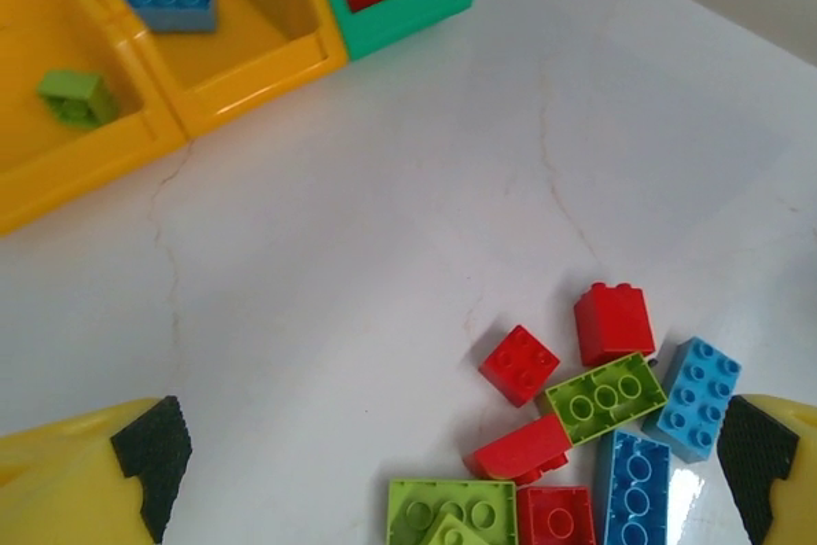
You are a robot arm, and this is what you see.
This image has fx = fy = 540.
Pushing the long lime green brick at pixel [621, 391] in a straight line until it touches the small lime green brick at pixel [77, 96]: which way does the long lime green brick at pixel [621, 391] travel in the camera's view, left or right?
left
If a detector's box slid from the long lime green brick at pixel [621, 391] onto the light blue brick at pixel [172, 7] by mistake, did it slide right or left?
left
If you pull the small lime green brick at pixel [77, 96] toward the centre of the photo, on which side of it are you, left or right?
right
